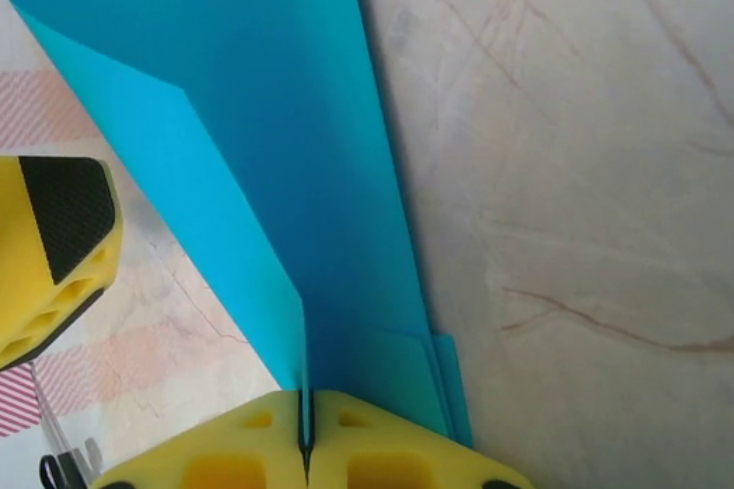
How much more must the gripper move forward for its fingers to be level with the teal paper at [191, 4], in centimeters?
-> 2.1cm.
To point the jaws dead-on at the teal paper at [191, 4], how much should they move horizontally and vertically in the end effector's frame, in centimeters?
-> Left by 1.8cm, up by 6.4cm.
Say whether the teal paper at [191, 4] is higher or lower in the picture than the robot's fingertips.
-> Higher.
